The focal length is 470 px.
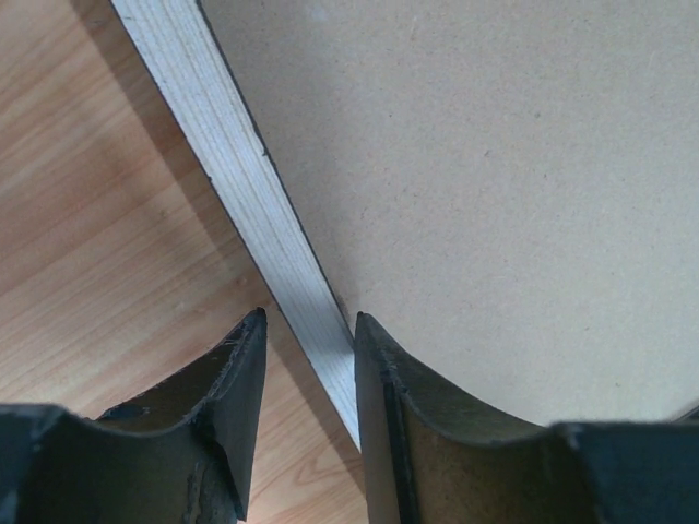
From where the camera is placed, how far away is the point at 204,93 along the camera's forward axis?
0.109 metres

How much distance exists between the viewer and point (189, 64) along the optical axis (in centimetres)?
10.5

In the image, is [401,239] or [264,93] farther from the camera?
[401,239]

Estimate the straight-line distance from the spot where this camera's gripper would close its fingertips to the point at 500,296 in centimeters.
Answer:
7.9

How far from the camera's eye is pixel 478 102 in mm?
147

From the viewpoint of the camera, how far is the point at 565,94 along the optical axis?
15.8 cm

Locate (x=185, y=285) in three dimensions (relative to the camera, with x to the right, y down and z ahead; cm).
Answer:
(-5.0, 0.7, 14.0)

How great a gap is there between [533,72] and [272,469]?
0.560ft

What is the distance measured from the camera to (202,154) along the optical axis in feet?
0.373

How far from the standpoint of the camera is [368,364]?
4.65 inches

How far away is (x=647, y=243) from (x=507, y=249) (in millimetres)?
73

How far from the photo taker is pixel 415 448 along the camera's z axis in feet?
0.228

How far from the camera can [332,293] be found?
0.153 m

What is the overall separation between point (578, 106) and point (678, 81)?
1.73 inches

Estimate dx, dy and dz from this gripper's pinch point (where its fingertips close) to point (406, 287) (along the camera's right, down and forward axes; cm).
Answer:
(3.2, -1.0, 1.6)

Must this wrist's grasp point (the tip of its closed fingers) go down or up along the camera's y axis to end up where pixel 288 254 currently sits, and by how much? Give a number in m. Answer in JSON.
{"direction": "up", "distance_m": 0.021}

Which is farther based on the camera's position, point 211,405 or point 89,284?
point 89,284

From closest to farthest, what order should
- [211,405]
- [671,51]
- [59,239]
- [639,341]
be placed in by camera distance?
[211,405] < [59,239] < [671,51] < [639,341]

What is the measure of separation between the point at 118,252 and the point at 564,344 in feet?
0.597

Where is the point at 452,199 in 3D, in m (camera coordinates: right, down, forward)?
(0.033, -0.021, 0.158)

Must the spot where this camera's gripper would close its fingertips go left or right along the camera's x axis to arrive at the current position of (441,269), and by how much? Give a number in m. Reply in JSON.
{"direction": "right", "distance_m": 0.045}

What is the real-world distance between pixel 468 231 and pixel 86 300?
123 mm

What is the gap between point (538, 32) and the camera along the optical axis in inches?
5.73

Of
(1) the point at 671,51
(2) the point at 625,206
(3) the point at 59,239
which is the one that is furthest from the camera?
(2) the point at 625,206

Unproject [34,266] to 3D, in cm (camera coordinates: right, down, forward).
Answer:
(-8.5, 0.1, 12.0)

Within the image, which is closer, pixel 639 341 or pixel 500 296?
pixel 500 296
